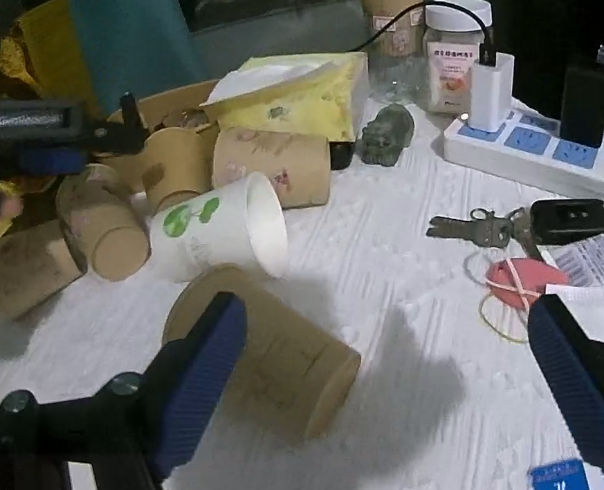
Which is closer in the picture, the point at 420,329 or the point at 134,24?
the point at 420,329

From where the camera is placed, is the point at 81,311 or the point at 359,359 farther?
the point at 81,311

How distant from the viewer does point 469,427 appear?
19.9cm

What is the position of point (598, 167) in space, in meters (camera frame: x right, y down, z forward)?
(0.228, -0.054, 0.266)

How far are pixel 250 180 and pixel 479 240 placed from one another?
0.165 metres

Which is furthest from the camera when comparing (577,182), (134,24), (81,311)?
(134,24)

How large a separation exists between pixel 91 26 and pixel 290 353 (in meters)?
0.408

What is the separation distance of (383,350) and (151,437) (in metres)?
0.192

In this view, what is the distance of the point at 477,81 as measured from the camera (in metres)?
0.305

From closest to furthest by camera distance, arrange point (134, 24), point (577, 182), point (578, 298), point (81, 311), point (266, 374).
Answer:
point (266, 374) → point (578, 298) → point (577, 182) → point (81, 311) → point (134, 24)

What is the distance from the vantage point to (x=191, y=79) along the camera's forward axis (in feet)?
1.522

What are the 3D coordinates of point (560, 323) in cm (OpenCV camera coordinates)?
(6.3, 2.2, 9.1)

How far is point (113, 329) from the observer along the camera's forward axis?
1.001 ft

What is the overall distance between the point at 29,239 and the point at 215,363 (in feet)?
0.994

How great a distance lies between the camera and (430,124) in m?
0.407

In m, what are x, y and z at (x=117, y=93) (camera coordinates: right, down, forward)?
(-0.224, -0.166, 0.446)

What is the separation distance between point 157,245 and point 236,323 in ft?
0.624

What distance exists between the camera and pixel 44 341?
308 millimetres

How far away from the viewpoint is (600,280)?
0.216 metres

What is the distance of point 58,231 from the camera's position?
0.326 metres

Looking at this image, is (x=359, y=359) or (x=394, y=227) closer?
(x=359, y=359)

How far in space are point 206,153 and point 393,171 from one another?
17.7 cm

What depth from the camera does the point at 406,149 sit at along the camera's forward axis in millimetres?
385
